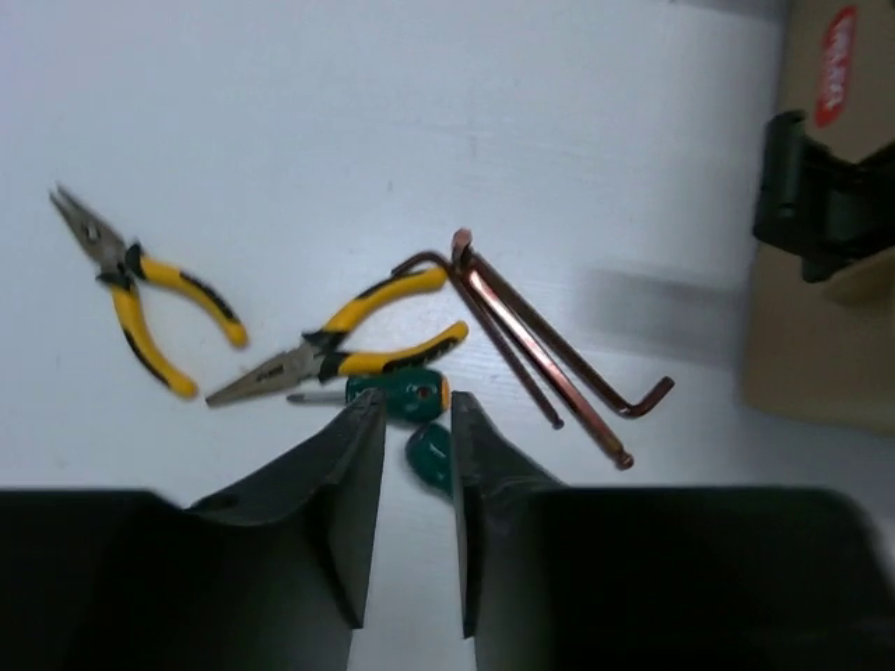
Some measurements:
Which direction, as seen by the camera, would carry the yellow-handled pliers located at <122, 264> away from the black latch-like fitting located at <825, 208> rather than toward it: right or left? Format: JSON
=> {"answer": "left"}
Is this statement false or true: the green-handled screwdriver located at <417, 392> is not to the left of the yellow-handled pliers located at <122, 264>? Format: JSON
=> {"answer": "true"}
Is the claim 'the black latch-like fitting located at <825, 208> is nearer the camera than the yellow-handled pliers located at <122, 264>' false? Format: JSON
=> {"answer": "no"}
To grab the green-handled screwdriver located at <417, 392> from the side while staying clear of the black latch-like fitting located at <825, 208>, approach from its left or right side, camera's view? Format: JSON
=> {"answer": "left"}
